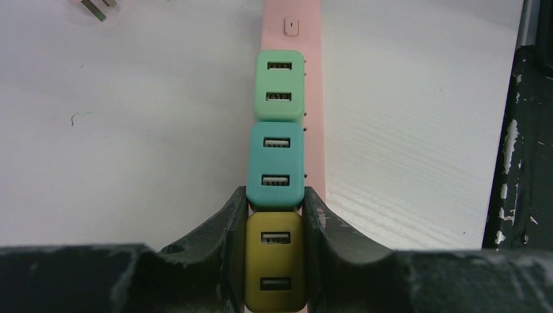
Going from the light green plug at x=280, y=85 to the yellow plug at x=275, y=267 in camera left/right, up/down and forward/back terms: 2 mm to the left, 80 mm down and 26 mm back.
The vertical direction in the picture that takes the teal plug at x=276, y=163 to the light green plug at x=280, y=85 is up.
